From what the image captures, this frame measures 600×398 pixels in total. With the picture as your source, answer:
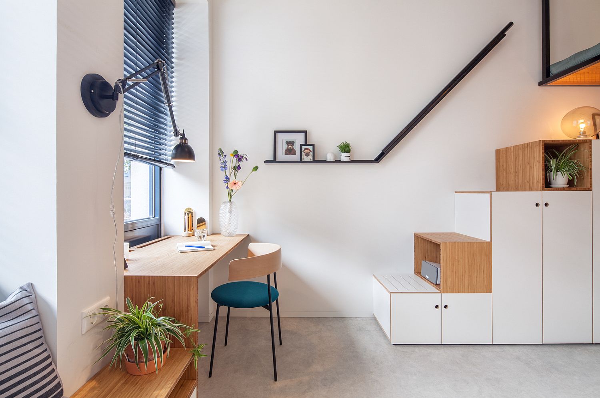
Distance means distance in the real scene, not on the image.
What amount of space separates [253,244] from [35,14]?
1.65 meters

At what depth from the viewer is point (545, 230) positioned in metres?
2.08

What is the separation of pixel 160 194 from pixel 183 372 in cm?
171

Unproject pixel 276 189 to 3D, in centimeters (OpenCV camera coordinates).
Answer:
(-21, -9, 255)

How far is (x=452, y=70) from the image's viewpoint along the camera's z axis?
2498 mm

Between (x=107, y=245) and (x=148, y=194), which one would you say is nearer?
(x=107, y=245)

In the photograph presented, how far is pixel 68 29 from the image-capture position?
0.94 metres

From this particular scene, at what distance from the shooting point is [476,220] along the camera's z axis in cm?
224

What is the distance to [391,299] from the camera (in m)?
2.07

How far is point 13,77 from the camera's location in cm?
90

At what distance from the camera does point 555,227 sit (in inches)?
81.9

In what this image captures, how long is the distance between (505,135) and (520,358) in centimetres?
175

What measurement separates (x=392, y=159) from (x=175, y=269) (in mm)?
1943

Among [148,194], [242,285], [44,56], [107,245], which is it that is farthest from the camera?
[148,194]

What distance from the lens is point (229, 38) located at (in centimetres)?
254

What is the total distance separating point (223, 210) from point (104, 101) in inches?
55.7

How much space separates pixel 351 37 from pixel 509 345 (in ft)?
9.00

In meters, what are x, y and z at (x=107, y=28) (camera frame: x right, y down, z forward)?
(-0.77, -0.68, 1.14)

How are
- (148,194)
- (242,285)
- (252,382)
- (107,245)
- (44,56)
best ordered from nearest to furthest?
(44,56), (107,245), (252,382), (242,285), (148,194)

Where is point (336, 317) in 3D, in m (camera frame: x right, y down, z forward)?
(0.32, 1.05, 2.54)

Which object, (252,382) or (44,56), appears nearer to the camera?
(44,56)

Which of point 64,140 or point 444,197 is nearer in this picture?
point 64,140

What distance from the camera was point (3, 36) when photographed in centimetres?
90
